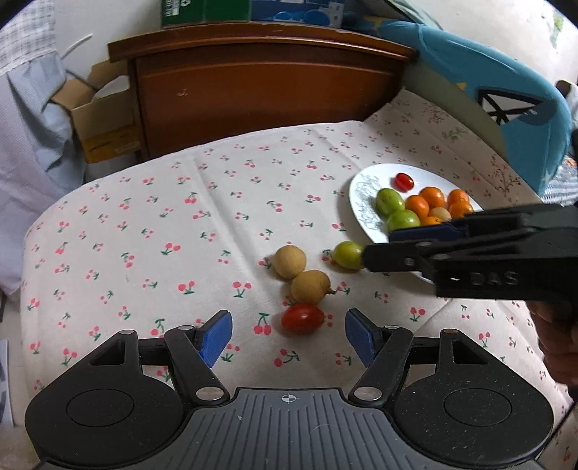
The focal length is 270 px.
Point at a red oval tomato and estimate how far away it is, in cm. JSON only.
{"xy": [302, 317], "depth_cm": 17.8}
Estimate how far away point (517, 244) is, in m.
0.09
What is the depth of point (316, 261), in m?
0.23
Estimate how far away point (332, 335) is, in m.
0.19
